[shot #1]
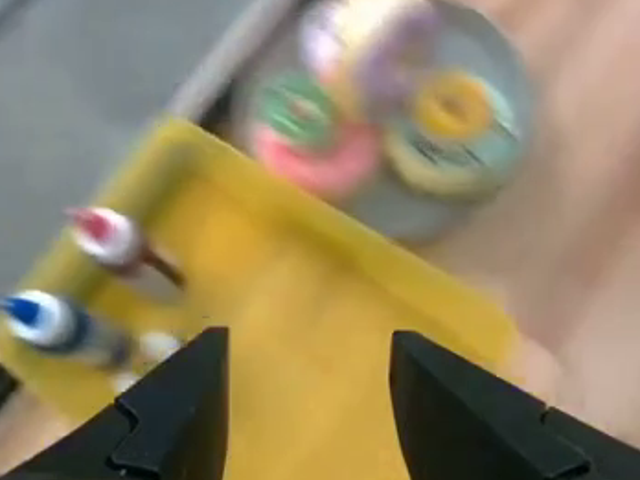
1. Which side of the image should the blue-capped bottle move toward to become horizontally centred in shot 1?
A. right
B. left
A
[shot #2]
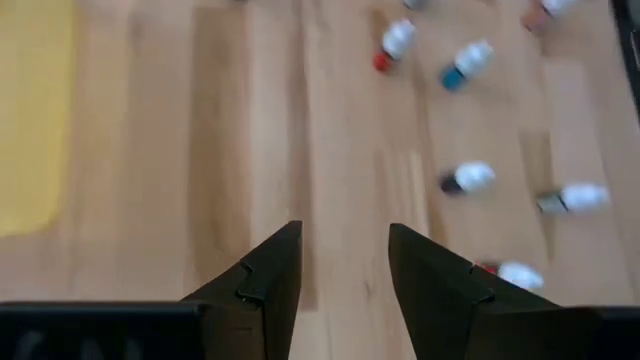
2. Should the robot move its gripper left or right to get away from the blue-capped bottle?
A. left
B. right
A
